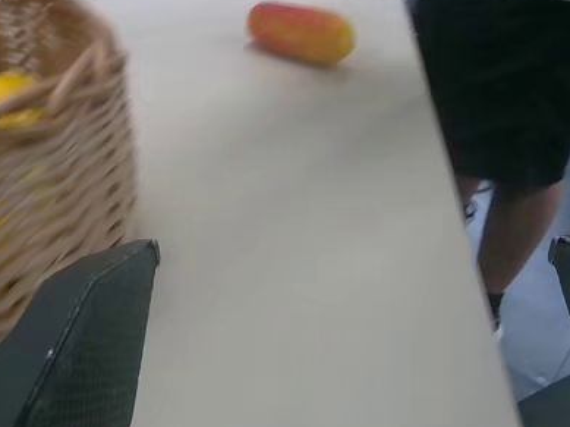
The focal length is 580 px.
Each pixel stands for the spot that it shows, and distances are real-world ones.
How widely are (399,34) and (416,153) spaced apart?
0.387 metres

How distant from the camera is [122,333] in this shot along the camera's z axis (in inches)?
3.26

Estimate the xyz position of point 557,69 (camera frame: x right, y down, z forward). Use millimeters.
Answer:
(409, -216, 860)

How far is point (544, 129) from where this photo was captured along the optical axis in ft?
2.897

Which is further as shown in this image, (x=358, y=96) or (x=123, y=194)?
(x=358, y=96)

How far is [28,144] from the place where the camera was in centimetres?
17.5

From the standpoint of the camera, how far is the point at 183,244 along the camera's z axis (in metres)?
0.283

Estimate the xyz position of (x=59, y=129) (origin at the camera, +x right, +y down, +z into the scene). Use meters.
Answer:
(-0.070, -0.026, 0.181)

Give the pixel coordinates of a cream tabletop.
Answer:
[305,303]

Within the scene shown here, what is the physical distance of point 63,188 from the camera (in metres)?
0.192

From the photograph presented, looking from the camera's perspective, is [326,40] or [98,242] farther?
[326,40]

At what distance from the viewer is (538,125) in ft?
2.893

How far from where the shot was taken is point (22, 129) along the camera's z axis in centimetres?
17.1

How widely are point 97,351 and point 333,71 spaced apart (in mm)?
456

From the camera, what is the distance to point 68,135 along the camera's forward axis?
0.186 meters

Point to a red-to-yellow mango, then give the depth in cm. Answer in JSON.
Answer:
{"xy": [301, 33], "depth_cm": 51.1}

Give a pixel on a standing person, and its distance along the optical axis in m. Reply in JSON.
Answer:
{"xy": [525, 24], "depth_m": 0.840}

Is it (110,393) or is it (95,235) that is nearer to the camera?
(110,393)

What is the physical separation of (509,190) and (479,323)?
73.9 cm
